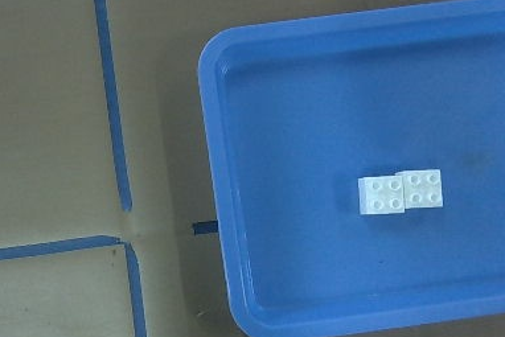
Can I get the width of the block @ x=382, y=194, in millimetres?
Looks like 35 millimetres.

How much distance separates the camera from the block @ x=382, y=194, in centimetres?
The camera is 51.8 centimetres from the block @ x=382, y=194.

